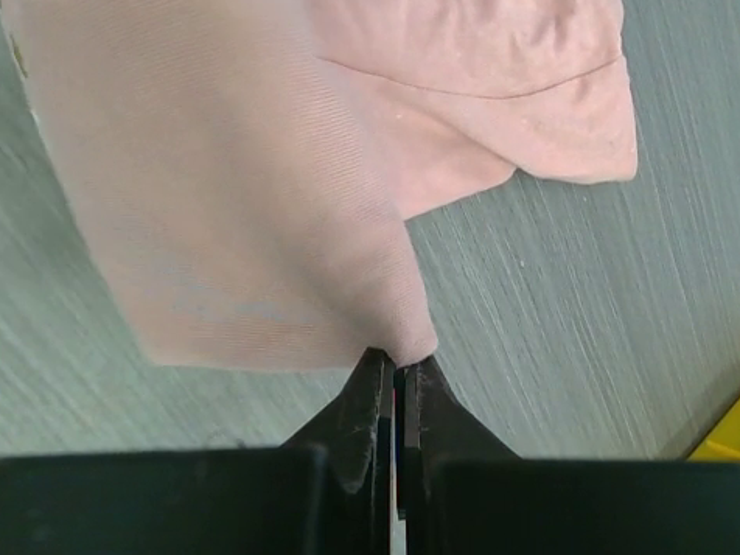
Identify whichever of the pink t-shirt at (226, 150) and pixel (569, 123) lies farther from the camera.
Answer:
pixel (569, 123)
From where this photo was taken, how far away is pixel (111, 3)? I need it in cm.
Answer:
about 14.2 cm
How far apart are pixel (157, 412) and the pink t-shirt at (226, 150) in real space, point to point? I need it in cm.
Answer:
about 16.0 cm
Could you check if pixel (193, 268) is closer to the camera than 40 cm?
Answer:
yes
Which object lies further away from the lens, pixel (157, 412) or pixel (431, 429)?
Answer:
pixel (157, 412)
